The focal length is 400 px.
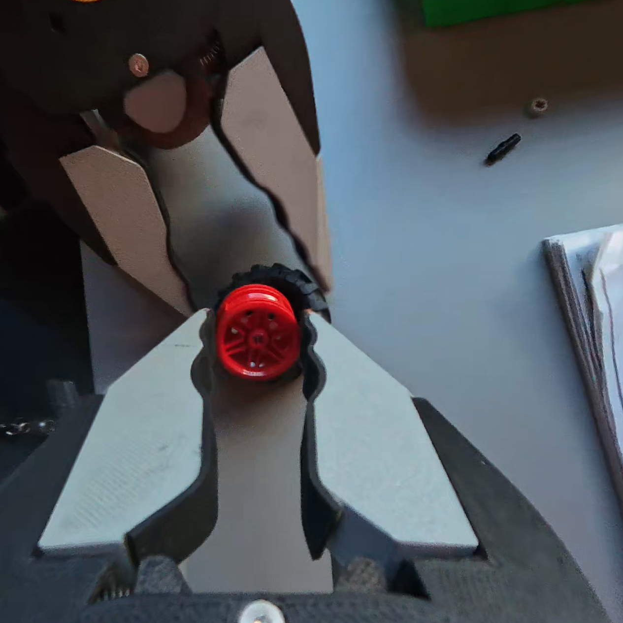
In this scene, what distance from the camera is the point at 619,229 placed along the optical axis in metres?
0.209

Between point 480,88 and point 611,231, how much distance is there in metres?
0.099

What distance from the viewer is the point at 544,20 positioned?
0.812 feet

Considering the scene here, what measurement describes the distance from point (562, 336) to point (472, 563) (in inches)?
6.76

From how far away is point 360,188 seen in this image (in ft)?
0.729

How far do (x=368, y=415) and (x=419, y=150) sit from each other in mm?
179

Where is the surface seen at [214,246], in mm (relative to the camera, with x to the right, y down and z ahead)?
(-54, -33, 213)

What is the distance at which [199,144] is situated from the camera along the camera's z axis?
228 mm

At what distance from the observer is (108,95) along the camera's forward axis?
0.125 metres

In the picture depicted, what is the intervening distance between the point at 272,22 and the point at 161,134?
5.5 centimetres

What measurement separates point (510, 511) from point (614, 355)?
0.509ft

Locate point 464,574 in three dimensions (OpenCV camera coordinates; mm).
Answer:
(23, 40, 59)

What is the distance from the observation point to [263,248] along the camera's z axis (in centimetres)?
21.3

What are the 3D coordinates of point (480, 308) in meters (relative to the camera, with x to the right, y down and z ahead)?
(0.080, 0.001, 0.207)

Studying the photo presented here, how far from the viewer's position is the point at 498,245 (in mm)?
216

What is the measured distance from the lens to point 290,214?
0.165 meters

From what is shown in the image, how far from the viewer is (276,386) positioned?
0.195m

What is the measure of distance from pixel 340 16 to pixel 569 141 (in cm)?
14.1
